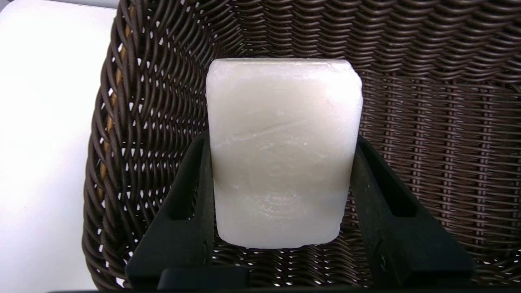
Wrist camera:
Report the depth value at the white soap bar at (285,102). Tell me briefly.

In this image, the depth of the white soap bar at (285,102) is roughly 13 cm.

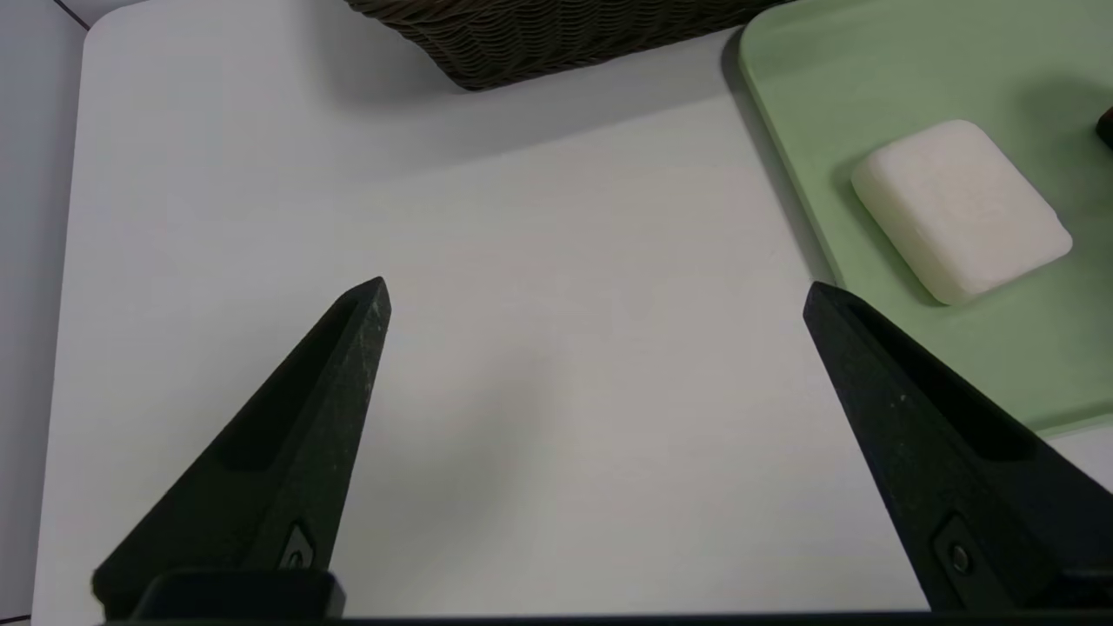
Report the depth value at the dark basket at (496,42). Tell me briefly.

In this image, the depth of the dark basket at (496,42) is roughly 30 cm.

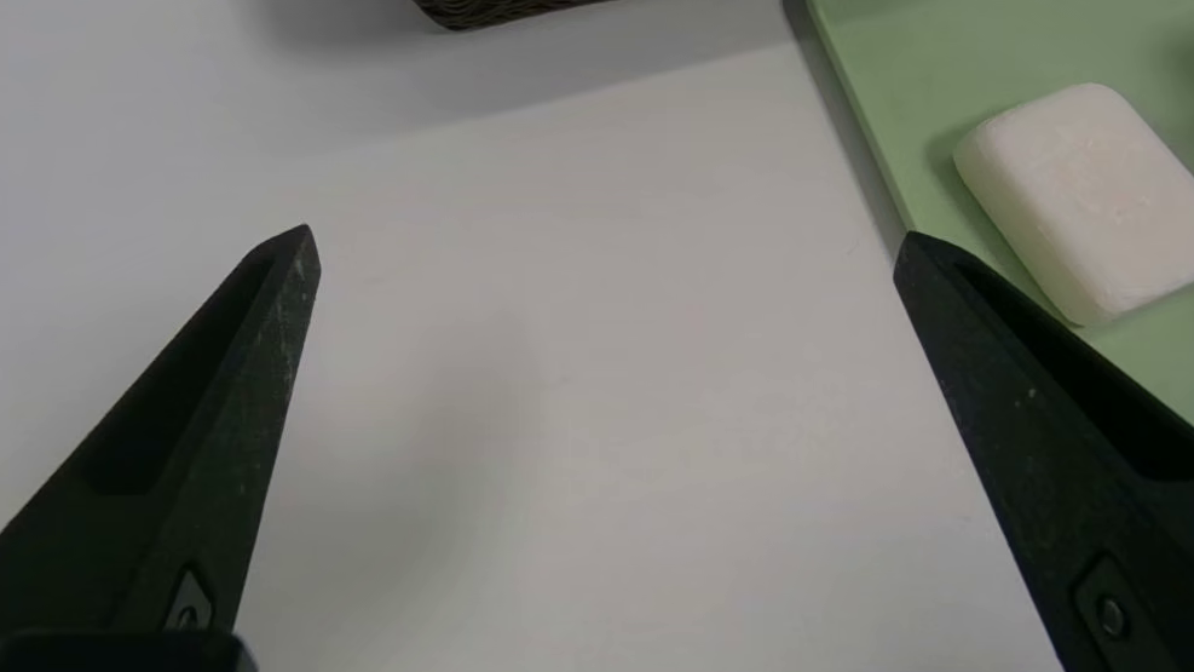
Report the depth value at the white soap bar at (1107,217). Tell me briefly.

In this image, the depth of the white soap bar at (1107,217) is roughly 27 cm.

